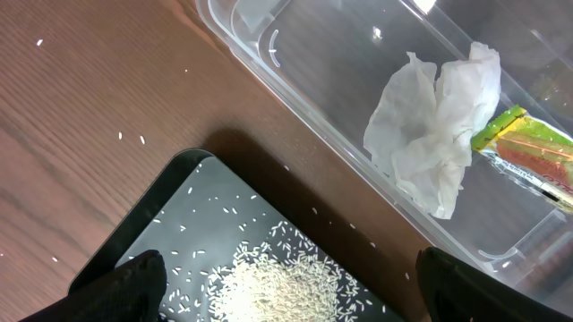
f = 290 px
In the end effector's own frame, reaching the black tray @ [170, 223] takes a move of 11.0 cm left, 10.0 cm down and 14.8 cm forward.
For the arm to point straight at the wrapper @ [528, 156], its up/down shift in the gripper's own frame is 2.4 cm down.
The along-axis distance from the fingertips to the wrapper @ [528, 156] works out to 13.4 cm.
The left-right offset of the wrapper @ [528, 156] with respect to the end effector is 18.9 cm right.
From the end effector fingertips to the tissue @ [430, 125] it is 18.1 cm.
